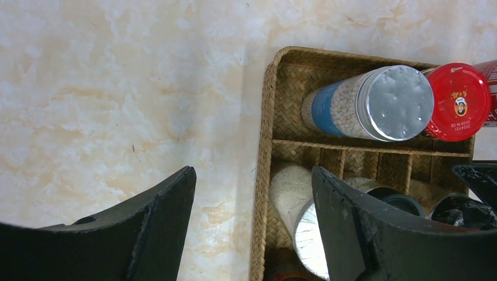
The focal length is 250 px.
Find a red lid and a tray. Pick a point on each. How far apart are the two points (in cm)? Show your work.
Red lid: pixel (459, 85), depth ≈ 20.8 cm
Tray: pixel (304, 68), depth ≈ 33.1 cm
Difference across the image ≈ 11.5 cm
Depth difference = 33.1 - 20.8 = 12.3 cm
Straight-line distance = √(difference across the image² + depth difference²) = √(11.5² + 12.3²) = 16.8 cm
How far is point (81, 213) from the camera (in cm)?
31.1
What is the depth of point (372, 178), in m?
0.353
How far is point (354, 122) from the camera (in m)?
0.208
